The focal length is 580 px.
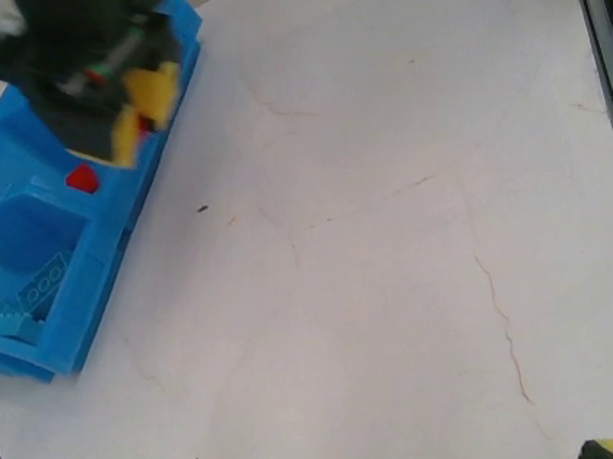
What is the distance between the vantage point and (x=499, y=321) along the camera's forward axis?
0.322m

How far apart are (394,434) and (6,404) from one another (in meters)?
0.417

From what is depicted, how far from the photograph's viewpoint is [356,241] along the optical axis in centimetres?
41.1

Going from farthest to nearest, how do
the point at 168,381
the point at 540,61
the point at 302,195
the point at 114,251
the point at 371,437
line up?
1. the point at 114,251
2. the point at 302,195
3. the point at 168,381
4. the point at 540,61
5. the point at 371,437

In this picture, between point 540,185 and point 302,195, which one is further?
point 302,195

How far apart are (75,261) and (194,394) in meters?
0.179

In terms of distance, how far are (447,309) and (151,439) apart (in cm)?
23.8

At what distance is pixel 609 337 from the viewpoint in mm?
288

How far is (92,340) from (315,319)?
0.800 feet

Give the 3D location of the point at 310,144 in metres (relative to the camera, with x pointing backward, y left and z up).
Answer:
(-0.500, -0.003, 0.072)

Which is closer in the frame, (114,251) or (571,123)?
(571,123)

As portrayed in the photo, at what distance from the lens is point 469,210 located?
0.374 metres

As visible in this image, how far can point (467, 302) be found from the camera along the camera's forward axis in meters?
0.339

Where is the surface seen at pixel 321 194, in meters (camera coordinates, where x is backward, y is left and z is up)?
(-0.457, -0.012, 0.027)

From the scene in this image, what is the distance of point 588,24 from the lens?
0.410m

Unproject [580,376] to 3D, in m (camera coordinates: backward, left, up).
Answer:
(-0.285, -0.134, -0.073)

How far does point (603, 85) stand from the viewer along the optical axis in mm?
373

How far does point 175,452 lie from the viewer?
396mm

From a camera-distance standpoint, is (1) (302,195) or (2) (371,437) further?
(1) (302,195)

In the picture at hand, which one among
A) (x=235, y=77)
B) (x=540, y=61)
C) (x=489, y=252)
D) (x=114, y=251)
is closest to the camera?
(x=489, y=252)

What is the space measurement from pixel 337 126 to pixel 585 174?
209 mm

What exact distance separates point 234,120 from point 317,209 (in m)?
0.187

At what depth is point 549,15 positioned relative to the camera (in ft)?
1.407
